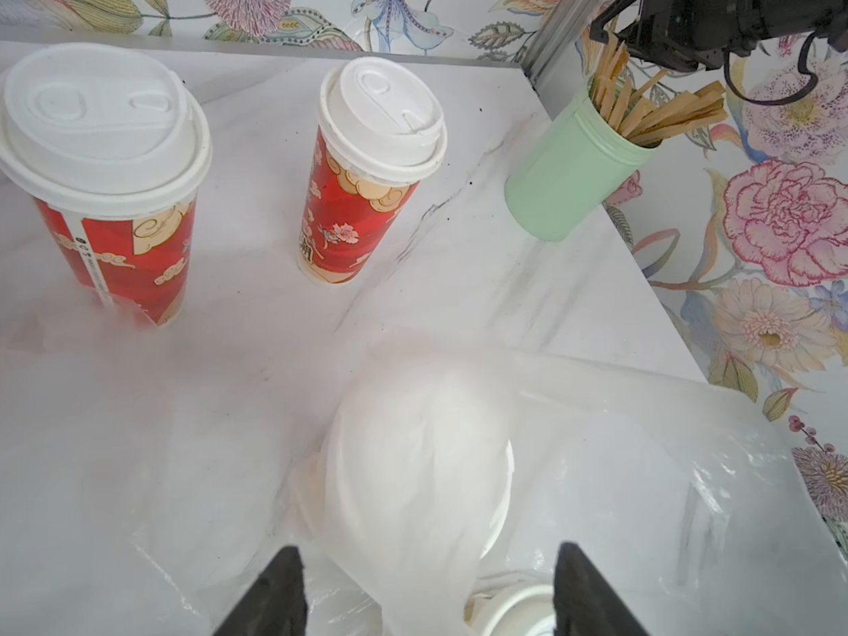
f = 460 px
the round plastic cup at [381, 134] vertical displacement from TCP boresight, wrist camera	5.4 centimeters up
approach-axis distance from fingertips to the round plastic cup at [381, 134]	22.6 centimeters
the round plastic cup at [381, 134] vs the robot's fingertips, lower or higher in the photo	higher
